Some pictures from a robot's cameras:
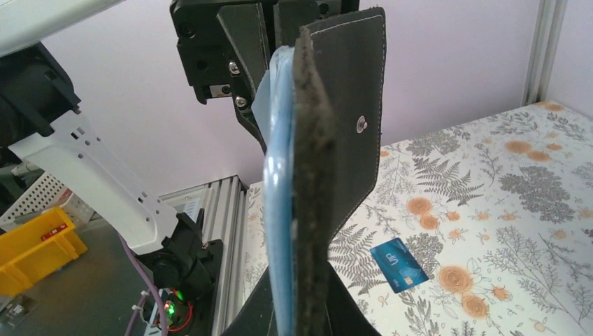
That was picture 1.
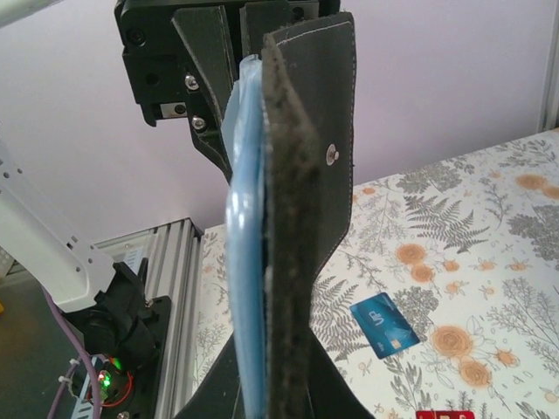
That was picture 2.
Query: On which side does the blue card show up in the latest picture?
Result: right
